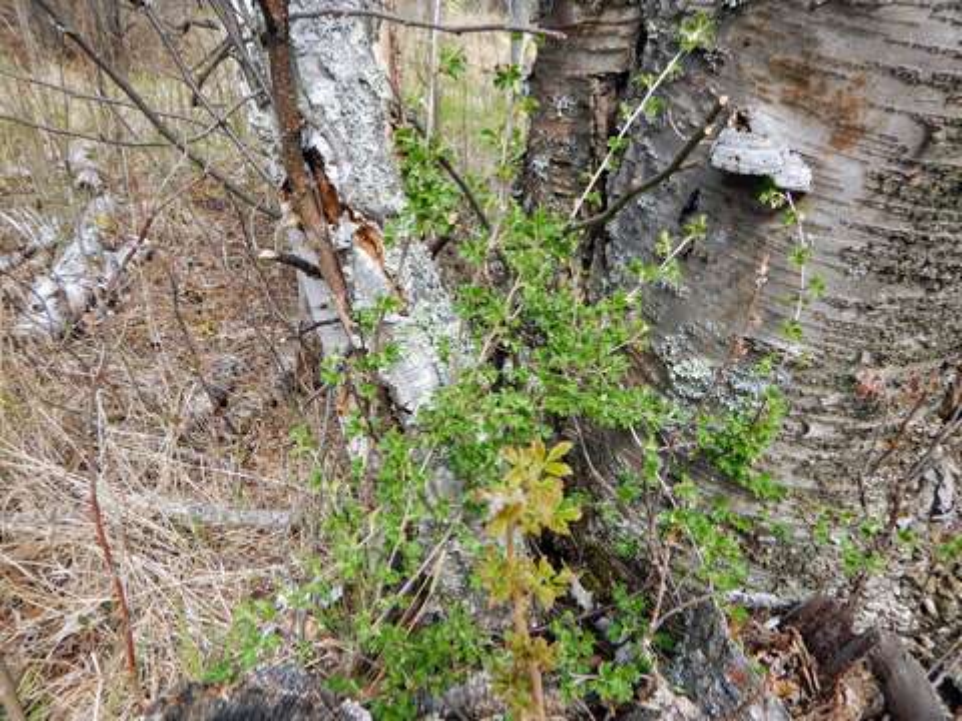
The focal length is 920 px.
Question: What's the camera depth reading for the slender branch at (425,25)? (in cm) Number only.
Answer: 107

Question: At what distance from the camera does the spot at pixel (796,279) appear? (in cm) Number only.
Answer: 128

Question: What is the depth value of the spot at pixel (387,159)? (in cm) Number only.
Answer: 131

